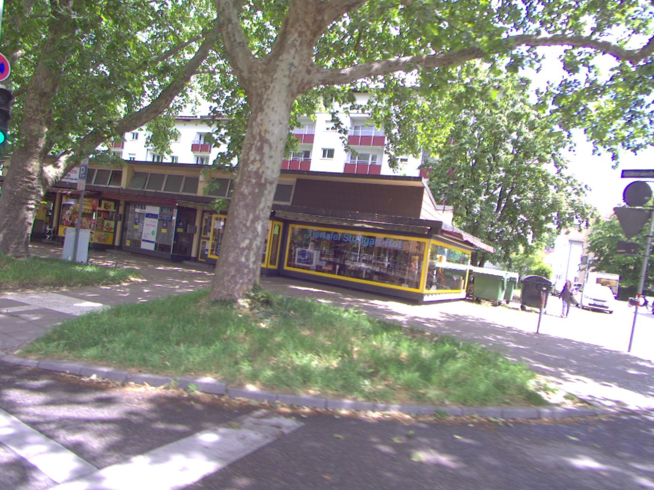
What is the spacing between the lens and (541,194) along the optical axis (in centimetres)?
2242

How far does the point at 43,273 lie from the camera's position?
8683 millimetres

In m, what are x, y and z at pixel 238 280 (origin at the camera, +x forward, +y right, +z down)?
(6.84, -1.42, 0.55)

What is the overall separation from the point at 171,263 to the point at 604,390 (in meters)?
14.9

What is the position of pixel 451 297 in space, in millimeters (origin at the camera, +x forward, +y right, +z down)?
(15640, 4536, 1864)

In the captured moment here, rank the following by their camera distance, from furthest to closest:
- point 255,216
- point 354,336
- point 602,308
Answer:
1. point 602,308
2. point 255,216
3. point 354,336

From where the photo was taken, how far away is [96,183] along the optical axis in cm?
2056

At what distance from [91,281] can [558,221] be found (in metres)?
23.2

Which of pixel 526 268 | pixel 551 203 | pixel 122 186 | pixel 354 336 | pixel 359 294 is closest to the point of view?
pixel 354 336

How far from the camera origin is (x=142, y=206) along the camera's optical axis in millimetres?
19154

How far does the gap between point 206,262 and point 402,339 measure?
12578mm

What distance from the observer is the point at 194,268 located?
16.0 metres

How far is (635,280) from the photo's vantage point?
56.0 m

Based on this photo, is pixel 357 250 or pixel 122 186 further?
pixel 122 186

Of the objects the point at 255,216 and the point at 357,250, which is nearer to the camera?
the point at 255,216

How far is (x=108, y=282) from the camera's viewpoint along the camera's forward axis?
9.77 meters

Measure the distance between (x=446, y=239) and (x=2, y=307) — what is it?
12008 mm

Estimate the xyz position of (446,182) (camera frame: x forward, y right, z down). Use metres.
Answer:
(23.67, 6.53, -3.28)

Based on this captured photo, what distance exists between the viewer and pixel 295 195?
644 inches

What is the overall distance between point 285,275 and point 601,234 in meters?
60.4

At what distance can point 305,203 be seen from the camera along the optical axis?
16.1 metres

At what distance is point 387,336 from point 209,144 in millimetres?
4766

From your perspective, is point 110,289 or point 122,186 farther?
point 122,186
